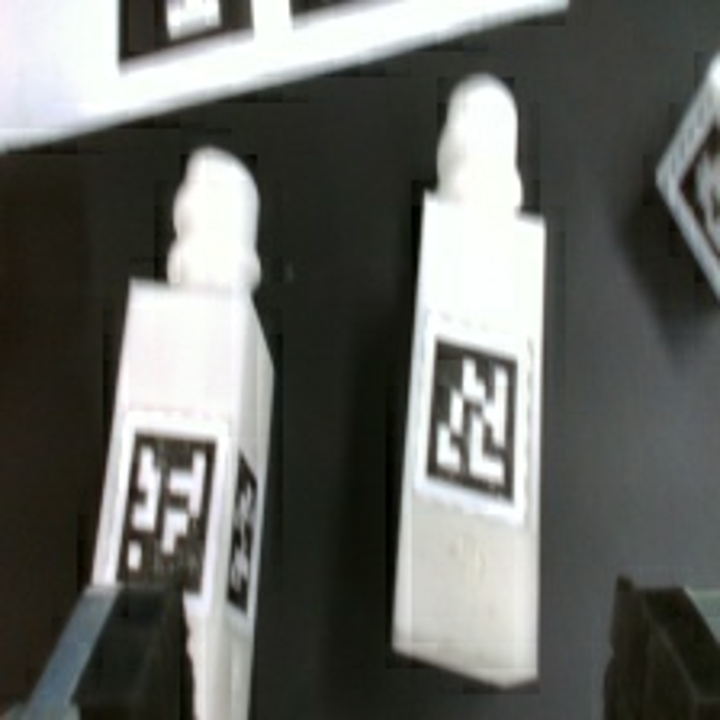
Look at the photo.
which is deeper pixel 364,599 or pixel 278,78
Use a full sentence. Of pixel 364,599 and pixel 278,78, the more remote from the camera is pixel 278,78.
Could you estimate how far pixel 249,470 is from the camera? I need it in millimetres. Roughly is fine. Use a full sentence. From the look of it, pixel 249,470 is 133 millimeters from the camera.
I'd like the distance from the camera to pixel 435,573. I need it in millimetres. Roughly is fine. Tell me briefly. From the lens, pixel 435,573 is about 113 millimeters away.
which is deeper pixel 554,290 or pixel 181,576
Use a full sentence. Between pixel 554,290 and pixel 181,576, the more distant from the lens is pixel 554,290.
